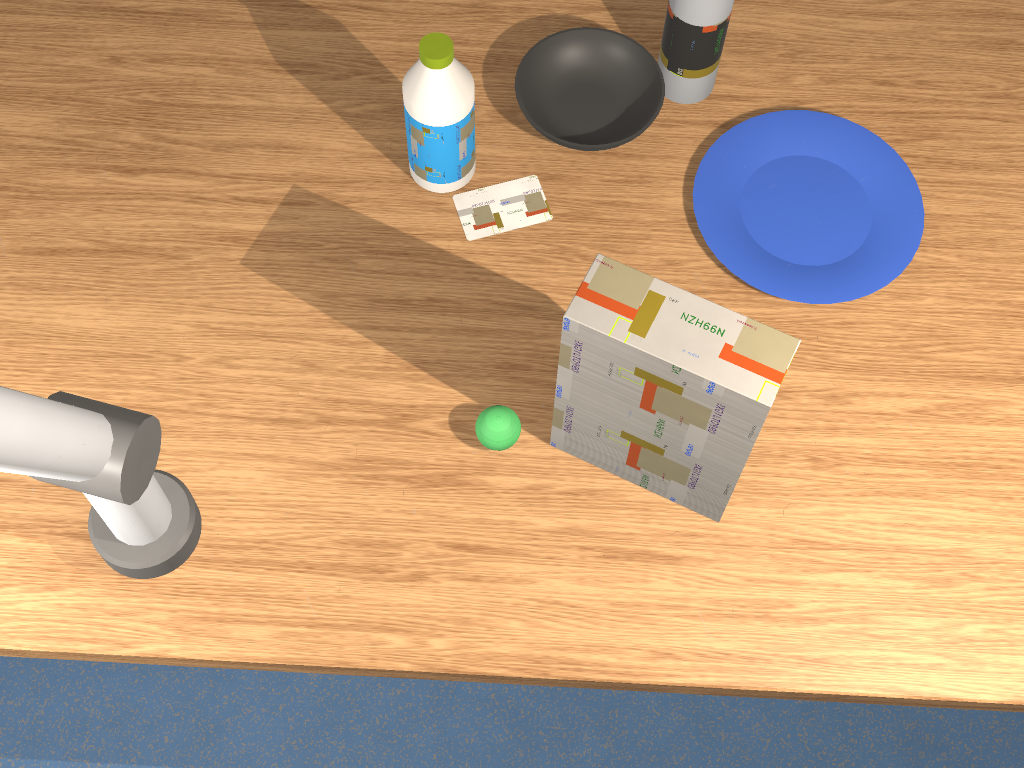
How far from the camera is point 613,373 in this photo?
3.291ft

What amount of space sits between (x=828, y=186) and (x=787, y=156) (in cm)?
5.1

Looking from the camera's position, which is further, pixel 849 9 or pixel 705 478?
pixel 849 9

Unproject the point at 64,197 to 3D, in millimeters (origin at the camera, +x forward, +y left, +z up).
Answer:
(1281, 430, 179)

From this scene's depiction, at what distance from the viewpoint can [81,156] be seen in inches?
51.27

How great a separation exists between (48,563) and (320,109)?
1.688 feet

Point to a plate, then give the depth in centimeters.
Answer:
(808, 206), 128.6 centimeters

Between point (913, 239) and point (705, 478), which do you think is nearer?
point (705, 478)

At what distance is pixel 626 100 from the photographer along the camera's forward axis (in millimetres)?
1337

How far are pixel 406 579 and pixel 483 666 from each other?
0.098m

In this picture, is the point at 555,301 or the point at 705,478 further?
the point at 555,301

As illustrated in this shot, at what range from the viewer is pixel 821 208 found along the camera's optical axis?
1285 millimetres

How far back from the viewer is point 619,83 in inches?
52.91

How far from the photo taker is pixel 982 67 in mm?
1369

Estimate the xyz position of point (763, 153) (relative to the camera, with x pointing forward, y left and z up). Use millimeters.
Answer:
(1308, -247, 226)

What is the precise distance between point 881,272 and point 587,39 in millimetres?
375

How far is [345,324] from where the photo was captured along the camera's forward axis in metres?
1.225

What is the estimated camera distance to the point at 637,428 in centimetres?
106.4

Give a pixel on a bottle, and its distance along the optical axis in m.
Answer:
(439, 117), 1.185 m
